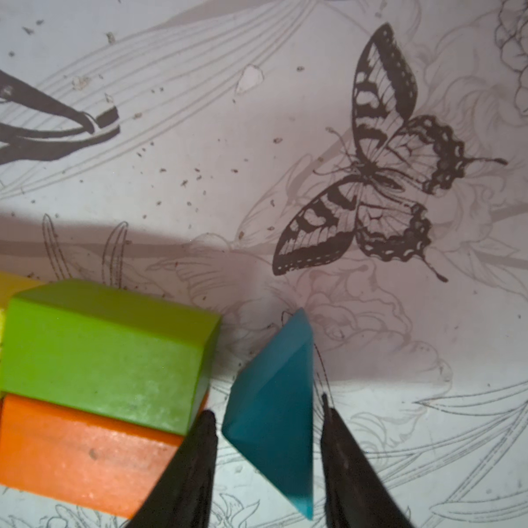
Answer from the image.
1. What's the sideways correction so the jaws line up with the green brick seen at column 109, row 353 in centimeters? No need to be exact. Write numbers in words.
Left five centimetres
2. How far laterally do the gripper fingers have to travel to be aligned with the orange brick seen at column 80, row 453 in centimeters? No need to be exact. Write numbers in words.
Left six centimetres
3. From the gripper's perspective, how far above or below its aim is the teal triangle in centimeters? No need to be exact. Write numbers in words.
Up one centimetre
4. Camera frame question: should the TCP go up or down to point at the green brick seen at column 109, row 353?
Up
